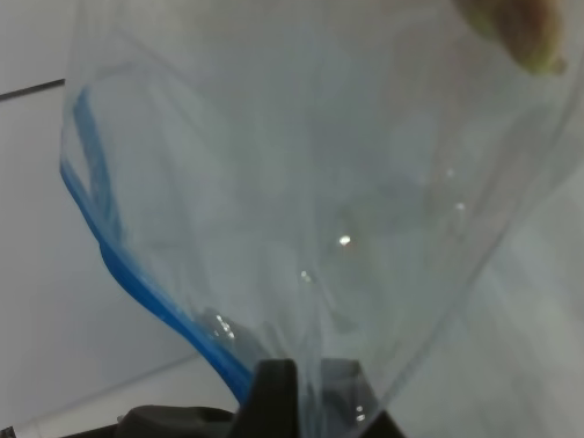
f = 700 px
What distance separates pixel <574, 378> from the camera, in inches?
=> 12.4 inches.
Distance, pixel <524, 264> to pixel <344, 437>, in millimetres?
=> 258 millimetres.
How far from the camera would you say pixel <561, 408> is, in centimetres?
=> 33.0 centimetres.
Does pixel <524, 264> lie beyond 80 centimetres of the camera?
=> No.
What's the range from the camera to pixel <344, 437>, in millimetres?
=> 90 millimetres.
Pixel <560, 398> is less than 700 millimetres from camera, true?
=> Yes.
